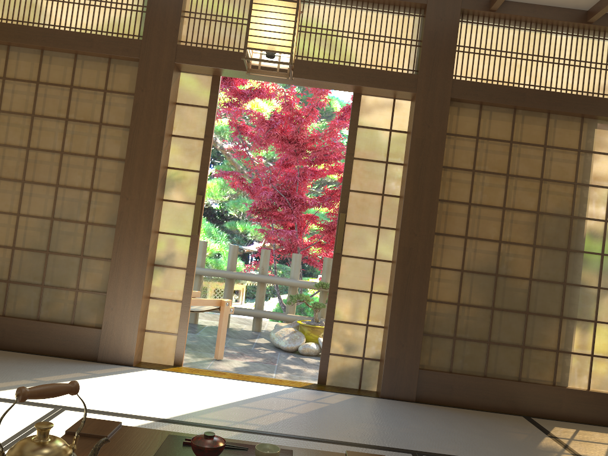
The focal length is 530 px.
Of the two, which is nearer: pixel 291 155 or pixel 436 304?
pixel 436 304

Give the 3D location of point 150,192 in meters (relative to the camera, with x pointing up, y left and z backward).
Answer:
(0.26, 1.11, -3.82)

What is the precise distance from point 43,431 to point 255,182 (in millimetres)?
6985

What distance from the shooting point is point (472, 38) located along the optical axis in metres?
3.97

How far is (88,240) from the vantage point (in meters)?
3.90

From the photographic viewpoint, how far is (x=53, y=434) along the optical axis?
7.92ft

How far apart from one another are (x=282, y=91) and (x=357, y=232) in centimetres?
258

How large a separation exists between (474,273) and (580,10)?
210 cm

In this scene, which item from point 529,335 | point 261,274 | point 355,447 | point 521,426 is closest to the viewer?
point 355,447

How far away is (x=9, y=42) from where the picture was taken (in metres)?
3.88

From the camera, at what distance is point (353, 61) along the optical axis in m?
3.96

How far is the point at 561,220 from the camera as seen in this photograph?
3.92m

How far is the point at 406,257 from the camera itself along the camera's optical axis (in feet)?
12.5

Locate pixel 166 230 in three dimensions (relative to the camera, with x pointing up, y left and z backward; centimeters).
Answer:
(-2, 105, -402)

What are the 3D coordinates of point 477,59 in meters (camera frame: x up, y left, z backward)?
(1.27, -1.30, -3.96)

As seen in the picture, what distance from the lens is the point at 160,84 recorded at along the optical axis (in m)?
3.85

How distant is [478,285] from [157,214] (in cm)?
244

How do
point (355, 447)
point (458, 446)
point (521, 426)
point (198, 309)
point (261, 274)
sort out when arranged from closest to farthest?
point (355, 447) < point (458, 446) < point (521, 426) < point (198, 309) < point (261, 274)

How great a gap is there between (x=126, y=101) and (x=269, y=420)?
2.52m

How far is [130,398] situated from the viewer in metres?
3.06

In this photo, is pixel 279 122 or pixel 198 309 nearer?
pixel 198 309

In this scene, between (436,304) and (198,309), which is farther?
(198,309)

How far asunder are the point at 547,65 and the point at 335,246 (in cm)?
210
